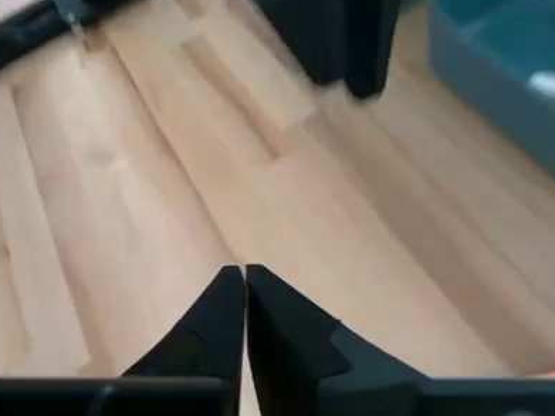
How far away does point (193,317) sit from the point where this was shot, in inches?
~3.0 in
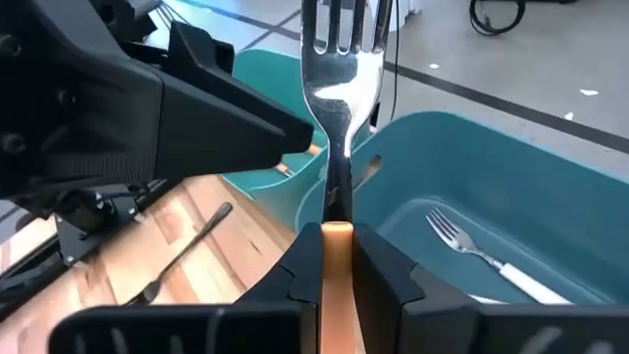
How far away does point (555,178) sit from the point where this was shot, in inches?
~10.1 in
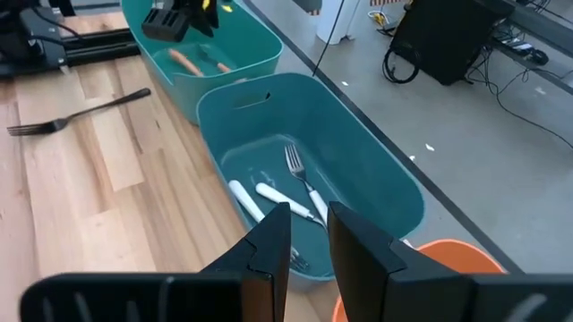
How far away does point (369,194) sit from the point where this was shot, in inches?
~15.6 in
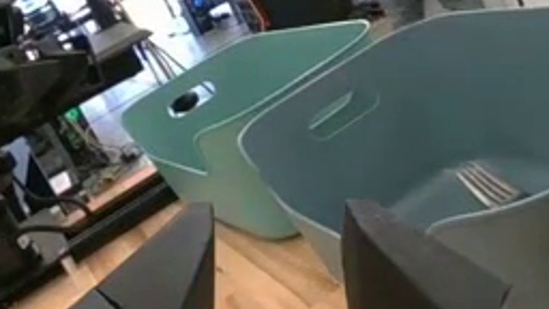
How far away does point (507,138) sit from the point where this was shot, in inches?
~19.9 in
